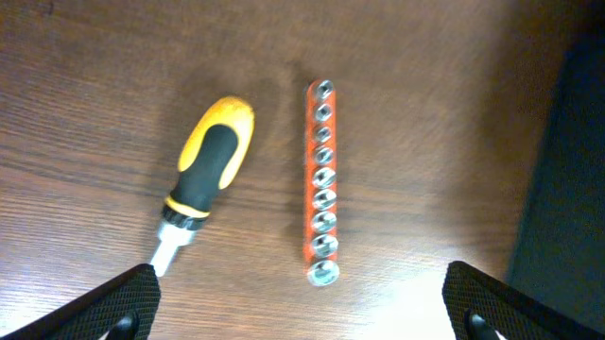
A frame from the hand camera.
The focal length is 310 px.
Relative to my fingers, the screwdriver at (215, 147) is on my left.
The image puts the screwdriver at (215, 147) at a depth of 15.7 cm.
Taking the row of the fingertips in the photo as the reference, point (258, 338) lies below it.
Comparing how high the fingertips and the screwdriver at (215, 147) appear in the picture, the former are lower.
